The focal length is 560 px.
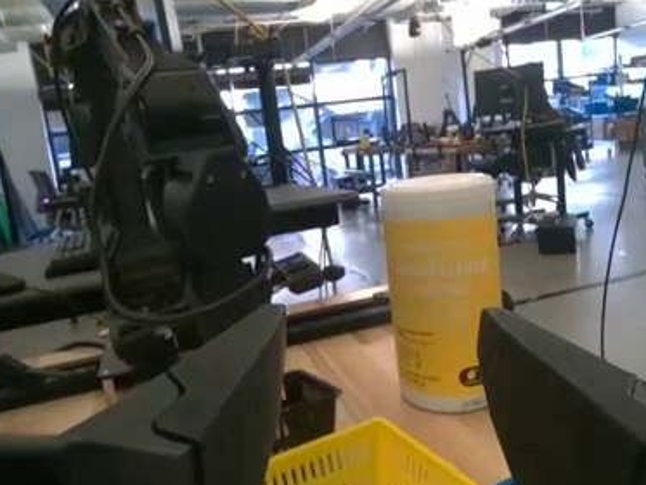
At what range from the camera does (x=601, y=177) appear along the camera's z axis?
517.7 cm

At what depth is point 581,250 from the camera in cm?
404.1

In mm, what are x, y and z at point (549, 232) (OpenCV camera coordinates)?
(1627, -68, 3969)

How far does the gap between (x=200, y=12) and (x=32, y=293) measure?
167.96 inches

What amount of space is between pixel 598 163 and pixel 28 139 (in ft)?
17.518

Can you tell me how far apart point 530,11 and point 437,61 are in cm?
99.6

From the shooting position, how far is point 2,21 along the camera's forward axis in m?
4.491

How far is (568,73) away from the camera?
17.045 feet

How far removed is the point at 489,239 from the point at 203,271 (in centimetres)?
25.5

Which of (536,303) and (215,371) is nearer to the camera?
(215,371)

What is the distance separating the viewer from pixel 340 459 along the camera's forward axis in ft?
1.325

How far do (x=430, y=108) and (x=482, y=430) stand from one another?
505.0 centimetres

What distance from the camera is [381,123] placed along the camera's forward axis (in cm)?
511.7

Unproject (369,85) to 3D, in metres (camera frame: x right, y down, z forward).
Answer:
(0.436, -1.451, 5.167)

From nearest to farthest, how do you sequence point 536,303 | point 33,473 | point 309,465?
point 33,473 < point 309,465 < point 536,303

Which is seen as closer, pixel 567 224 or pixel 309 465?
pixel 309 465

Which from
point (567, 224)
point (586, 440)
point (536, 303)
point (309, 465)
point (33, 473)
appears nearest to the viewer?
point (33, 473)

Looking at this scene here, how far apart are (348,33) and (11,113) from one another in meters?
3.185

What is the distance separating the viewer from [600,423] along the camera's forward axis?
6.6 cm

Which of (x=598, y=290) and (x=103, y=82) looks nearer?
(x=103, y=82)

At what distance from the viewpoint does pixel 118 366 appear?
694 mm

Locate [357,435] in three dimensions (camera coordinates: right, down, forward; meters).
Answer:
(0.025, 0.140, 0.409)

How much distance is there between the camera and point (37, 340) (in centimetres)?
93.1
